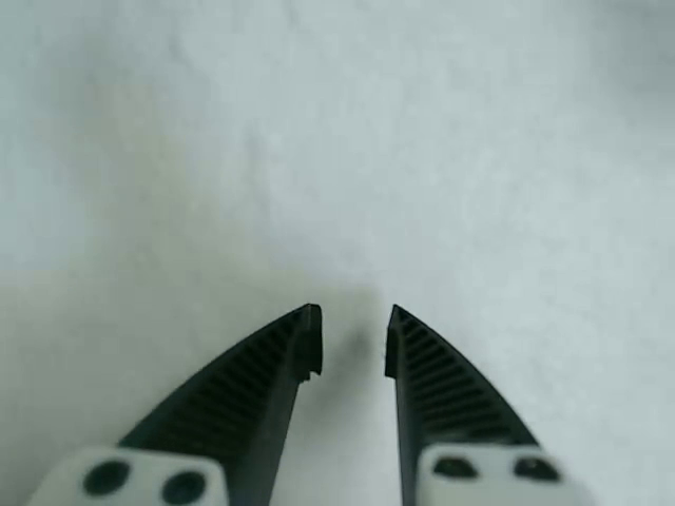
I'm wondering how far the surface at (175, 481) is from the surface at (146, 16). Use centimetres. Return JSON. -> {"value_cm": 13.1}
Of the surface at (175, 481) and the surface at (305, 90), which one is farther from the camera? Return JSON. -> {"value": "surface at (305, 90)"}
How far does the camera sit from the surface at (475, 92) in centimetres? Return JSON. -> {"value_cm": 13.7}
